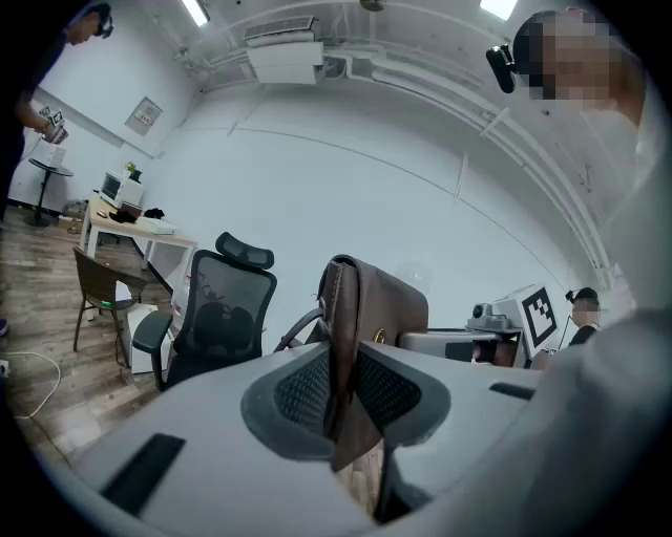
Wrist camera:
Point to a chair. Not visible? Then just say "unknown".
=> x=214, y=314
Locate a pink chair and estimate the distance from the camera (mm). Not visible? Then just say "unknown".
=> unknown
